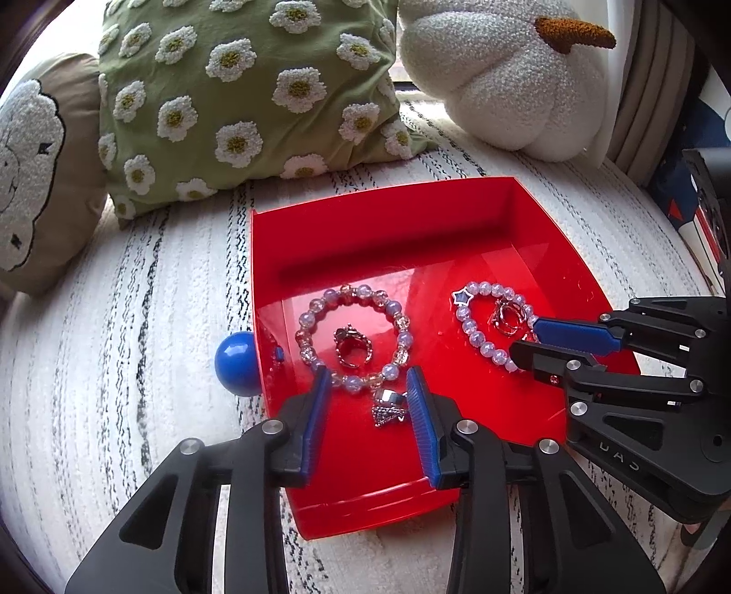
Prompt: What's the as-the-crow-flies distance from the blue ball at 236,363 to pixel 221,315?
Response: About 8.0 cm.

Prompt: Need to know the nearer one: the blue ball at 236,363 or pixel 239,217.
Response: The blue ball at 236,363.

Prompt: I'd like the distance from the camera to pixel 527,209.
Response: About 18.3 cm.

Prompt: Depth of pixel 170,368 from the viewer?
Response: About 16.4 cm.

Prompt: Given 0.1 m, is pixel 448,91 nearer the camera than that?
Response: No.

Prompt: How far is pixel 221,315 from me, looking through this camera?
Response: About 18.5 cm.

